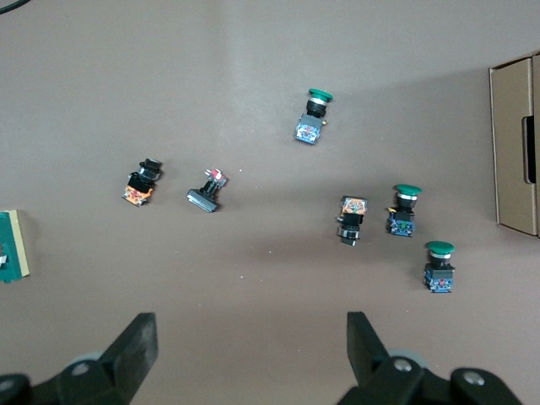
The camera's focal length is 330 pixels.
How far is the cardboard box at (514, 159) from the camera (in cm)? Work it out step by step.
Actual size ≈ 23.6 cm
Endpoints: (514, 61), (514, 229)
Size in the image = 229 - 61 = 168 px
Distance from the camera = focal length · actual size / size in the image = 330 · 23.6 / 168 = 46.4 cm
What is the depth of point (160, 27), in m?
0.505
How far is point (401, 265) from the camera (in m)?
0.543
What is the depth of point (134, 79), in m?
0.521
